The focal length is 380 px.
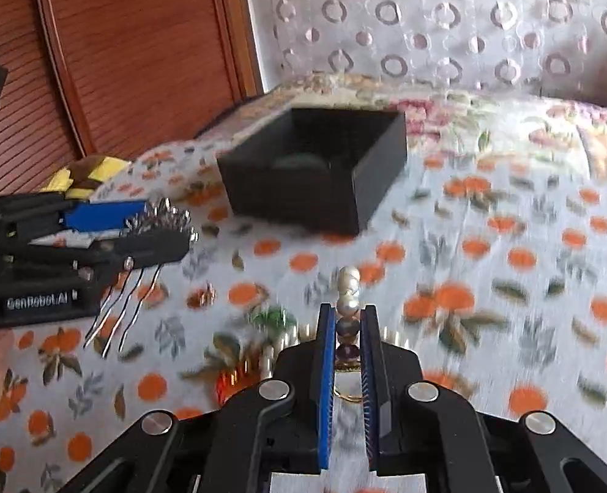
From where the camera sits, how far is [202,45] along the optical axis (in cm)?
118.2

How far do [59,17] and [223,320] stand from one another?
958 mm

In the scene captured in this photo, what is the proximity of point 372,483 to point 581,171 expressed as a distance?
0.925 m

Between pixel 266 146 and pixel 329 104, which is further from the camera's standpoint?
pixel 329 104

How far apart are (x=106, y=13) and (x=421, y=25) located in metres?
1.611

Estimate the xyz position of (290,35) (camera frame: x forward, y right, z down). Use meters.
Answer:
(2.095, -0.112, -1.306)

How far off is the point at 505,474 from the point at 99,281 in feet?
0.501

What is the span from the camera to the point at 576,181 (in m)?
0.283

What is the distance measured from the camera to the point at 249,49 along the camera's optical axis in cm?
218.6

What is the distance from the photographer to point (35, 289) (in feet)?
0.386

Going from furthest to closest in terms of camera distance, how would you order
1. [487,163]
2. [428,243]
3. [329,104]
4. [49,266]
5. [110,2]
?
1. [329,104]
2. [110,2]
3. [487,163]
4. [428,243]
5. [49,266]

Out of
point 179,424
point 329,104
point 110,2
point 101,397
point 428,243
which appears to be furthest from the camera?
point 329,104

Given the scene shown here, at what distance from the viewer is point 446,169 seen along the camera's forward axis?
0.336 m

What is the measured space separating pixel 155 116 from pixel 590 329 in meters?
1.207

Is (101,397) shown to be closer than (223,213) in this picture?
Yes

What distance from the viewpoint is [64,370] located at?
229 mm

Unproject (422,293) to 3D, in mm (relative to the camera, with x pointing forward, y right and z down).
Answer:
(230, 75, 30)

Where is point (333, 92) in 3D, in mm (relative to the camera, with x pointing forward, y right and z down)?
(1336, 103, -580)

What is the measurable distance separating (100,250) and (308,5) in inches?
89.57

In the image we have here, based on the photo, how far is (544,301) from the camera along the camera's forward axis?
0.200 meters

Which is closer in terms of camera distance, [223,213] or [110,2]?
[223,213]

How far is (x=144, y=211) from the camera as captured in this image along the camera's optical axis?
0.725 feet

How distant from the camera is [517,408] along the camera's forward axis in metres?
0.156
